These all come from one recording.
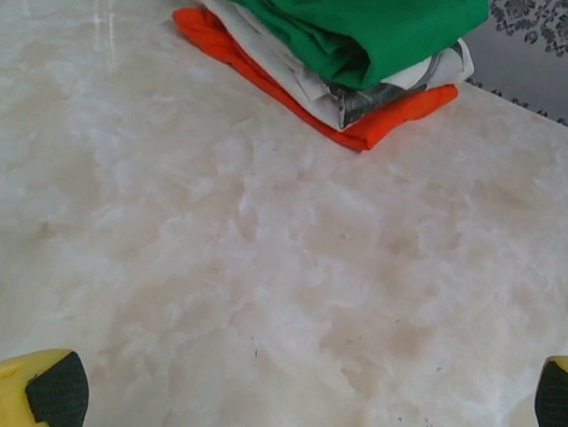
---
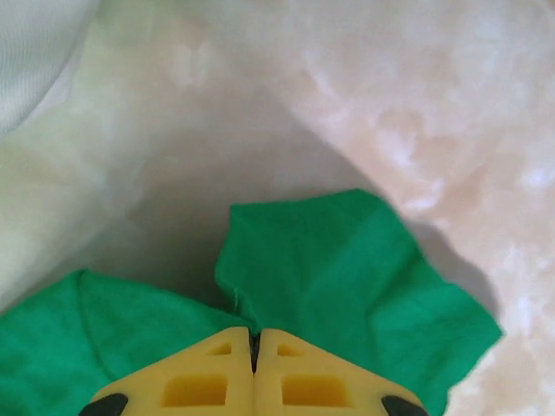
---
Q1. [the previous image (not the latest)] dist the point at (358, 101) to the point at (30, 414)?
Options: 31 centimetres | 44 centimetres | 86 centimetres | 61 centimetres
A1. 31 centimetres

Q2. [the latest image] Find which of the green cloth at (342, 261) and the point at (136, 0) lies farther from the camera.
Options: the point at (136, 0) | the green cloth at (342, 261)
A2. the green cloth at (342, 261)

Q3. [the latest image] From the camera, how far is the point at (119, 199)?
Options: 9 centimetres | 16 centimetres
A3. 16 centimetres

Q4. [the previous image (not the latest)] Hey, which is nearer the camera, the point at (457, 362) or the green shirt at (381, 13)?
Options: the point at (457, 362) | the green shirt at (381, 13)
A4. the point at (457, 362)

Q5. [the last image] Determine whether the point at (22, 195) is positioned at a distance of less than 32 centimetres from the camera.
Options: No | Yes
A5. Yes

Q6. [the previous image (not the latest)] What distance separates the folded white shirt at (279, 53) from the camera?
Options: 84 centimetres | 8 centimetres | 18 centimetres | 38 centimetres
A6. 38 centimetres

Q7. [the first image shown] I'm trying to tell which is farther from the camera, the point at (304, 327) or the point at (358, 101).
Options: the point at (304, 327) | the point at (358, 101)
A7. the point at (358, 101)

